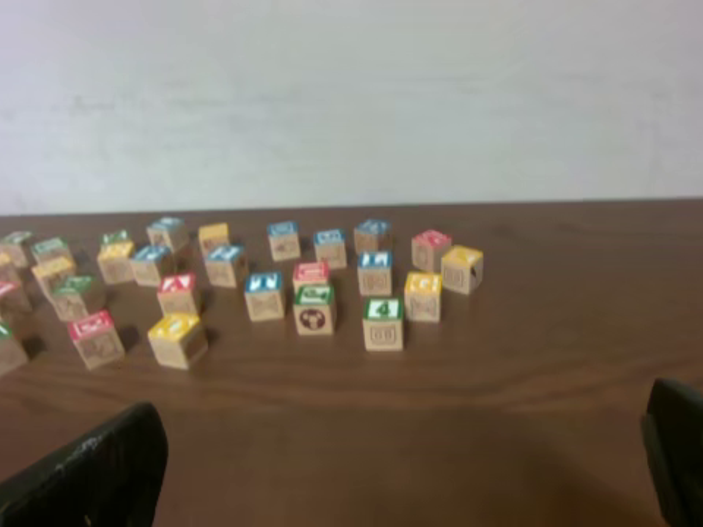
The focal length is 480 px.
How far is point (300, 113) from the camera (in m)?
0.576
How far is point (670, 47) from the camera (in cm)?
52.4
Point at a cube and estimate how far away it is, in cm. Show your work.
Position in the image: (94, 335)
Edge pixels: (86, 316), (105, 363)
Span in pixels = √((105 − 86)² + (363 − 316)²) = 51 px
True span ≈ 4.1 cm
Depth = focal length × true span / span in pixels = 480 × 4.1 / 51 = 38.6 cm
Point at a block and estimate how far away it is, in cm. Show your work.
Position in the image: (176, 335)
Edge pixels: (170, 315), (187, 368)
Span in pixels = √((187 − 170)² + (368 − 315)²) = 56 px
True span ≈ 4.4 cm
Depth = focal length × true span / span in pixels = 480 × 4.4 / 56 = 37.7 cm
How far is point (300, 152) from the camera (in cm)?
60.1
